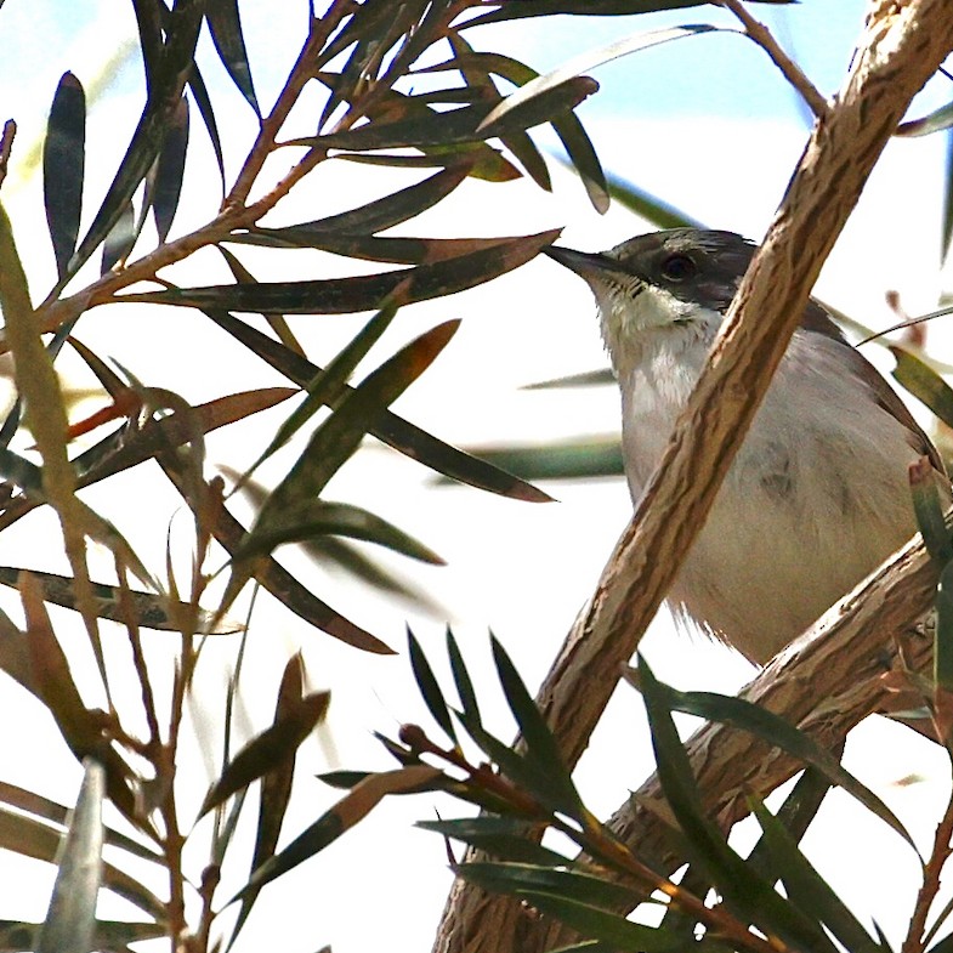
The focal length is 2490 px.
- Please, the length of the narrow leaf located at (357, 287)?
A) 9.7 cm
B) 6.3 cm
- B
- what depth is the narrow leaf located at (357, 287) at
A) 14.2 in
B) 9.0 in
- A
